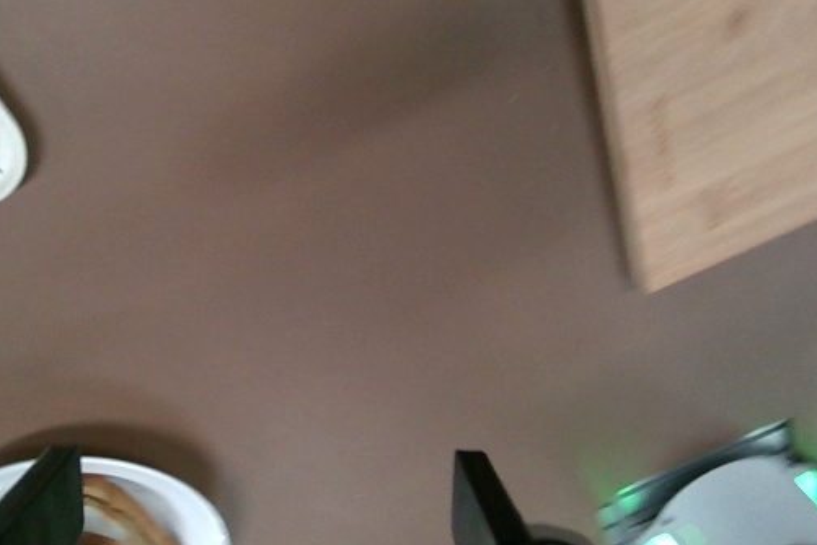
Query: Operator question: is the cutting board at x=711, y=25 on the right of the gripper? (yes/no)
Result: yes
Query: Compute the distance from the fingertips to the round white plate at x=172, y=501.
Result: 34.8 cm
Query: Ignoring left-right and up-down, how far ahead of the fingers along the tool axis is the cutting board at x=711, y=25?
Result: 22.4 cm
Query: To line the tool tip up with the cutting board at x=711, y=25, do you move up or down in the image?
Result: up
